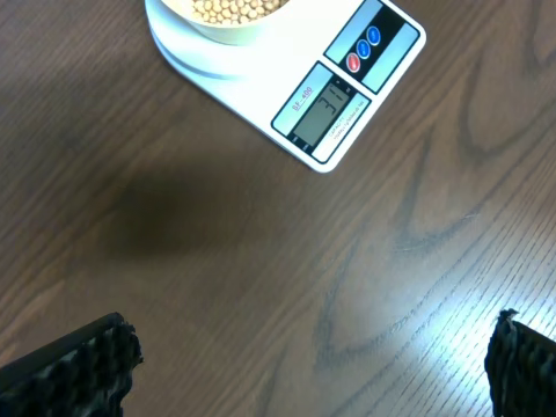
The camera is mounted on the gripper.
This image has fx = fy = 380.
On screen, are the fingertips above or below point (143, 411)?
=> above
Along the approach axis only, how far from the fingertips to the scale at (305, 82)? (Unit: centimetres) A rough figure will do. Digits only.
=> 25
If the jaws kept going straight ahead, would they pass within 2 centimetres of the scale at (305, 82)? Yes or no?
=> no
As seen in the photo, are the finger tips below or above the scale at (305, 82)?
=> below
